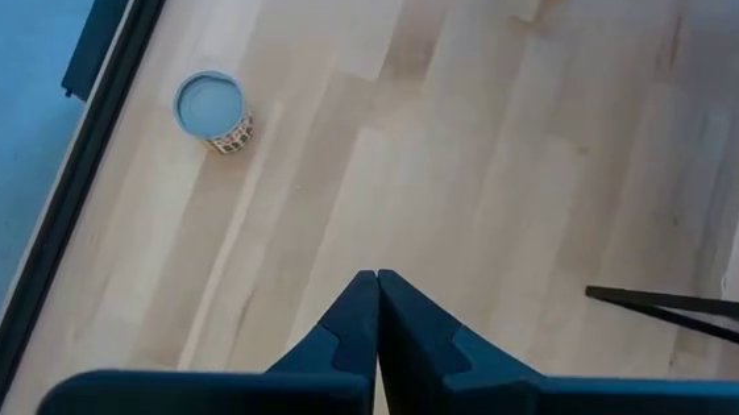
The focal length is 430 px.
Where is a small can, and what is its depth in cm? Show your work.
Location: (211, 108)
Edges: (185, 80), (246, 142)
Size in the image = √((246 - 185)² + (142 - 80)²) = 87 px
True size ≈ 7.9 cm
Distance from the camera = focal length × true size / size in the image = 430 × 7.9 / 87 = 39.0 cm
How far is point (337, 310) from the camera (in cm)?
8.0
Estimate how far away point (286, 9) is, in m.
0.46
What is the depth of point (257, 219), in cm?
43.5
